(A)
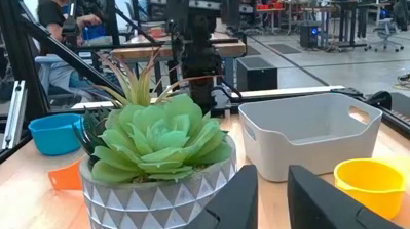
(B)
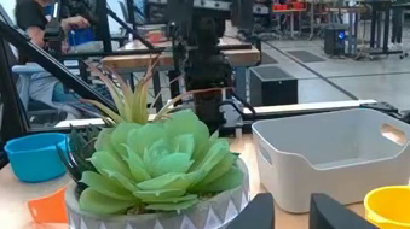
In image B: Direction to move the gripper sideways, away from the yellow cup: left.
